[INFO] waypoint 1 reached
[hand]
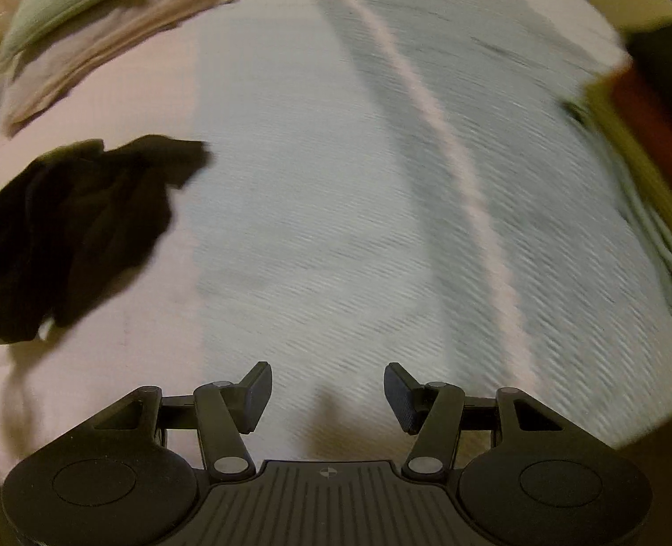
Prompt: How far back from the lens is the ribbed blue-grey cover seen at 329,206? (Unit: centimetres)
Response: 30.9 cm

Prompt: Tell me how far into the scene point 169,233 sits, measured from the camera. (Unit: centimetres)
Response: 33.0 cm

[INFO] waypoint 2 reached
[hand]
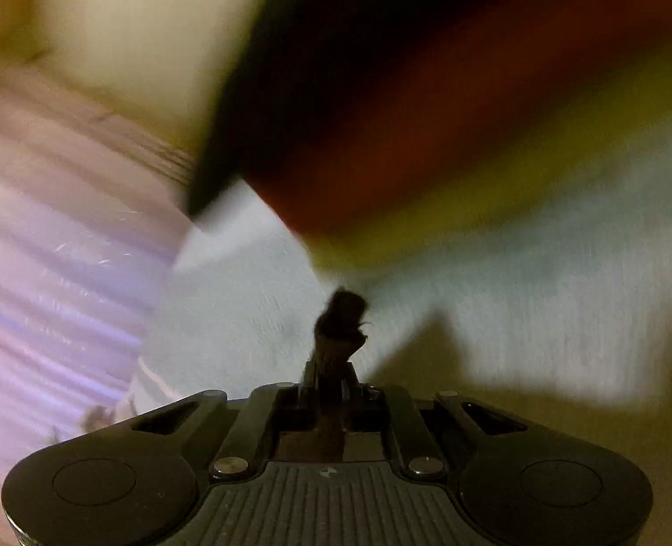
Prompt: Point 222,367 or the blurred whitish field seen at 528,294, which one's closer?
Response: the blurred whitish field seen at 528,294

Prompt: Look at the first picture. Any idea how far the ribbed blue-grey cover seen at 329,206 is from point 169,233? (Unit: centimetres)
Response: 18.1 cm

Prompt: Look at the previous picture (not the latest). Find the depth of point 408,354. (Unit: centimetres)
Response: 26.8 cm

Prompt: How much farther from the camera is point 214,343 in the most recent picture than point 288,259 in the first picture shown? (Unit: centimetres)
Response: 10.7 cm

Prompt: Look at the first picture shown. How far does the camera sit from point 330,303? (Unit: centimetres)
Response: 28.7 cm

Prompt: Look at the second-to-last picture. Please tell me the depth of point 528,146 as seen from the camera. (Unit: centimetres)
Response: 29.3 cm

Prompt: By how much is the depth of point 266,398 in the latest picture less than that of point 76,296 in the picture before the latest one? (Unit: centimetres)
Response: 24.9 cm

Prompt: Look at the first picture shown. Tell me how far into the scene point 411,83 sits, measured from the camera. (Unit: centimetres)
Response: 33.0 cm

